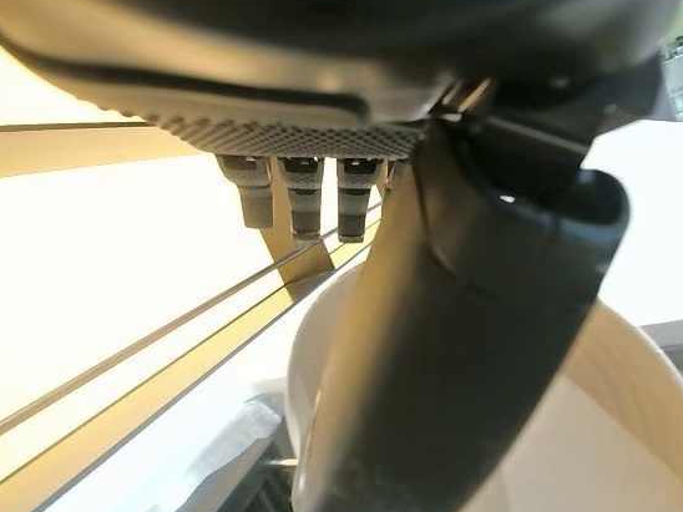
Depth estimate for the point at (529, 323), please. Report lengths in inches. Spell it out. Two inches.
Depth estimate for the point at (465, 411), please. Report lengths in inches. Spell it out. Three inches.
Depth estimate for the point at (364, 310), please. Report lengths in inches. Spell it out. Three inches.
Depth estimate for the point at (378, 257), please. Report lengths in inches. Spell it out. Three inches.
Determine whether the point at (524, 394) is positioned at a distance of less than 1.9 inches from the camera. No.
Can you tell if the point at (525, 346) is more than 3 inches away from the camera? No.
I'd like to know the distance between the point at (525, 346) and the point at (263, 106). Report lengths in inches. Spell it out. Two inches.
